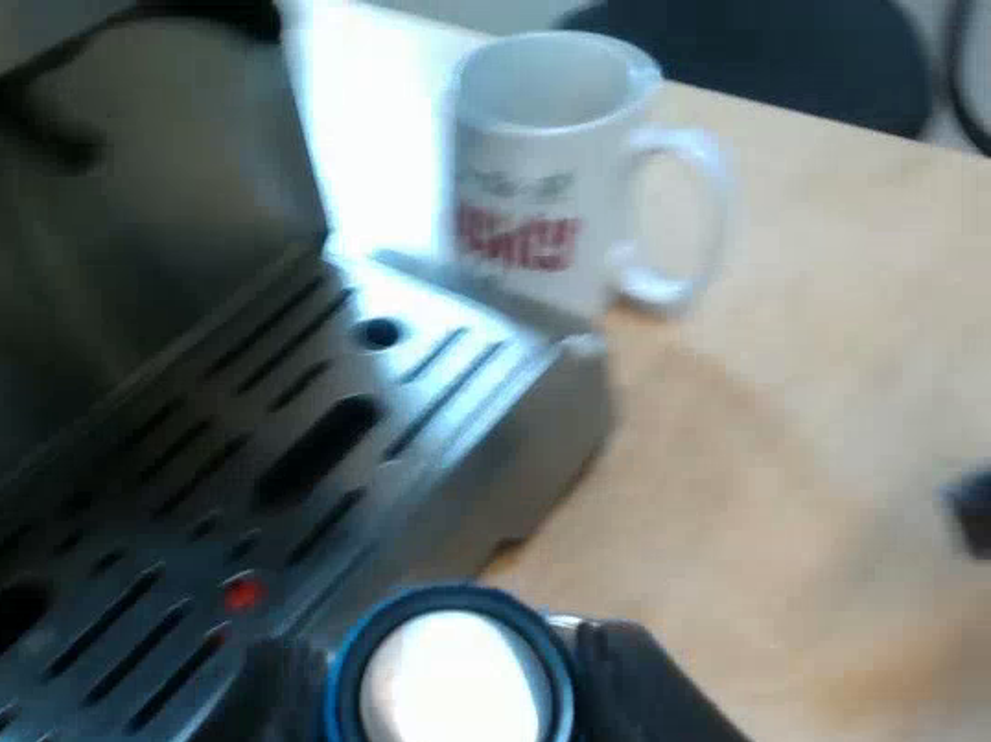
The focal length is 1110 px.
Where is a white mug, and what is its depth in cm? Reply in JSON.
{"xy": [555, 137], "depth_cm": 41.0}
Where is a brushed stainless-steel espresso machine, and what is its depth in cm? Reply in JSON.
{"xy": [133, 437], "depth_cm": 36.6}
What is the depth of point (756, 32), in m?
1.025
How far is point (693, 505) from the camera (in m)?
0.403
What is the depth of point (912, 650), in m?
0.353
